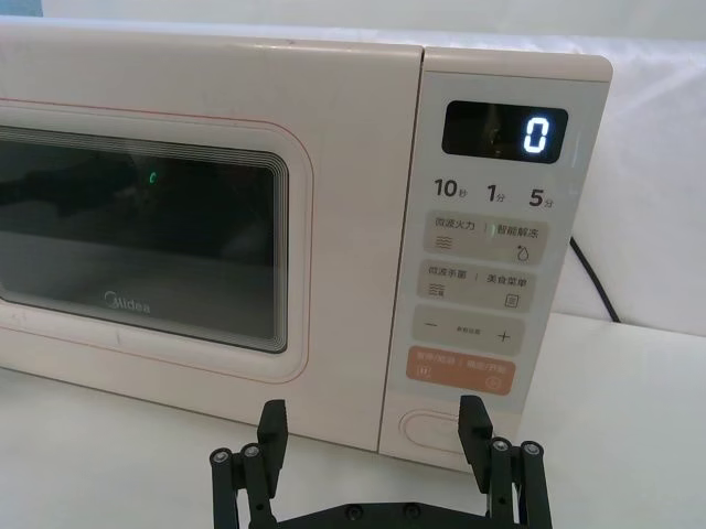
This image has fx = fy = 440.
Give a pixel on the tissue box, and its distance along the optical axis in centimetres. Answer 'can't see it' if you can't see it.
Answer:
can't see it
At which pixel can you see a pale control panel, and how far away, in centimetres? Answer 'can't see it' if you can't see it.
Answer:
(x=491, y=277), 22.7 centimeters
